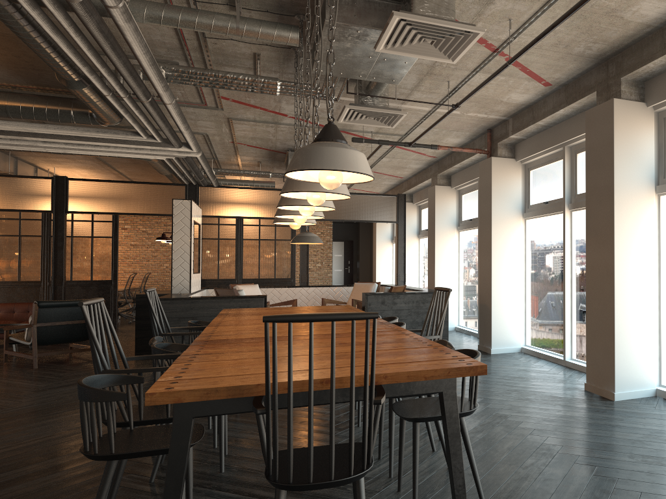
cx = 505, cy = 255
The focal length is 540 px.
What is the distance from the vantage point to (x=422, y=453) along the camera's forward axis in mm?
3408

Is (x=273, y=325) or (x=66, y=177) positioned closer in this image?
(x=273, y=325)

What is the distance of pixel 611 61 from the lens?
5.01 meters

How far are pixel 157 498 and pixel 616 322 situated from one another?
346 cm

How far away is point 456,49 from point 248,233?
9.17 metres

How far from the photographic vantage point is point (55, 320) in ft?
21.6

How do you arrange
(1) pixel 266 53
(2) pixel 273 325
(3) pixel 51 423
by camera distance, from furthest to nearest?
1. (1) pixel 266 53
2. (3) pixel 51 423
3. (2) pixel 273 325

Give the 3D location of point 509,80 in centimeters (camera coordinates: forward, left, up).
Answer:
(559, -5, 180)

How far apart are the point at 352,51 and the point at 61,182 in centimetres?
817

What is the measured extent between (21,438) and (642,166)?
203 inches

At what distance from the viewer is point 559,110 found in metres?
5.87

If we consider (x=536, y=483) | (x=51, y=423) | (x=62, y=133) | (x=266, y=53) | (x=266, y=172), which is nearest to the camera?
(x=536, y=483)

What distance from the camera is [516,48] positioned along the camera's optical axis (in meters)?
4.76

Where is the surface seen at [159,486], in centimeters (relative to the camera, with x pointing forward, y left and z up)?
(291, 186, -125)

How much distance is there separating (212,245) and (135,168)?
1.99 m

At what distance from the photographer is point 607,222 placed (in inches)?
191

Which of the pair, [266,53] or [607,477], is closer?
[607,477]

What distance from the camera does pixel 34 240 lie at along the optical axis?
9.94 meters

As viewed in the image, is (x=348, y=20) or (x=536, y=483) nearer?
(x=536, y=483)

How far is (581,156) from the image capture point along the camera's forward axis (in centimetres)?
633

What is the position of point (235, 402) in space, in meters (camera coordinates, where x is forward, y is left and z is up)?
(1.99, 0.99, -0.54)

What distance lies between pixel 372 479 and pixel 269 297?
7.77 m

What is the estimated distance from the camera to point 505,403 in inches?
183
